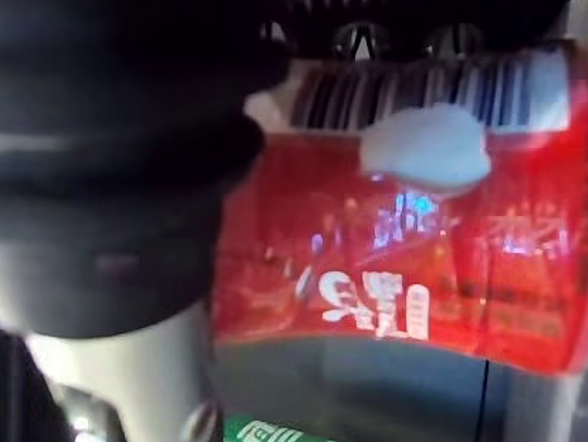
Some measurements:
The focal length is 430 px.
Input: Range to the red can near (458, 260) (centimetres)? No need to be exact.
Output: 7 cm from the camera.
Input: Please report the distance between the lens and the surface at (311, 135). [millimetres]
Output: Around 82 mm.
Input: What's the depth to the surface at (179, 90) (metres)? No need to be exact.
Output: Approximately 0.05 m.
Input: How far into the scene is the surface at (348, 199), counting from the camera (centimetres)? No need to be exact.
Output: 8 cm, roughly.
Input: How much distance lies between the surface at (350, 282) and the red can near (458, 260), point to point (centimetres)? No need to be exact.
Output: About 2 cm.
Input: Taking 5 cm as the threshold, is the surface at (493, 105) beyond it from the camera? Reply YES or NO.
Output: YES
